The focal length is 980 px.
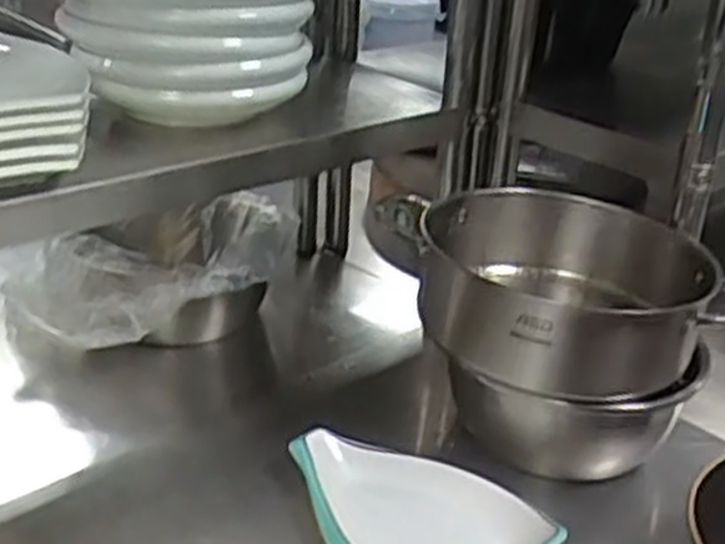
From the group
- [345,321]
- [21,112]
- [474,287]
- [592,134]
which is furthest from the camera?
[345,321]

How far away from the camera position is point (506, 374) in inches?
35.14

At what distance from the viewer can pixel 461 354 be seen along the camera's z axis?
0.927 m

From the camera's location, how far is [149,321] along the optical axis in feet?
3.542

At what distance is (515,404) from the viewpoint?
35.54 inches

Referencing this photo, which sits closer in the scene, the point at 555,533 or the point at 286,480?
the point at 555,533

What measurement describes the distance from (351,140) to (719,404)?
522mm

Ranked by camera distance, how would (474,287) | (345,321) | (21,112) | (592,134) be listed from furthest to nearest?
(345,321)
(592,134)
(474,287)
(21,112)

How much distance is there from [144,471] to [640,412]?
18.41 inches

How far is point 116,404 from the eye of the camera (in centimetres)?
113.2

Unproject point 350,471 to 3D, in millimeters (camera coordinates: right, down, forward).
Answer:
(-11, 184, 907)

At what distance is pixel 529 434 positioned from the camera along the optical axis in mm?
916

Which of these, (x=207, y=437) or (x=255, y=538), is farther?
(x=207, y=437)

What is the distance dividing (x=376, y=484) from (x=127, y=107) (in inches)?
17.58

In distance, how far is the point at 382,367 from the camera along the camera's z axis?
1.162 m

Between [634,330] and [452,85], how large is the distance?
0.751 m

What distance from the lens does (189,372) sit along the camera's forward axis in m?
1.178

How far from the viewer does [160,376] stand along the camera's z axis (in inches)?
45.84

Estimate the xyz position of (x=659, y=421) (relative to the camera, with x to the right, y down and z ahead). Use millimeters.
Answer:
(290, 146, 949)

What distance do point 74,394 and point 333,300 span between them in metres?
0.352

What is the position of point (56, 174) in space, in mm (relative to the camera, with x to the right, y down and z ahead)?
(-255, -82, 827)

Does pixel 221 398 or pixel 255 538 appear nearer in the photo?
pixel 255 538

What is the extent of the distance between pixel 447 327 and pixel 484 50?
650 millimetres
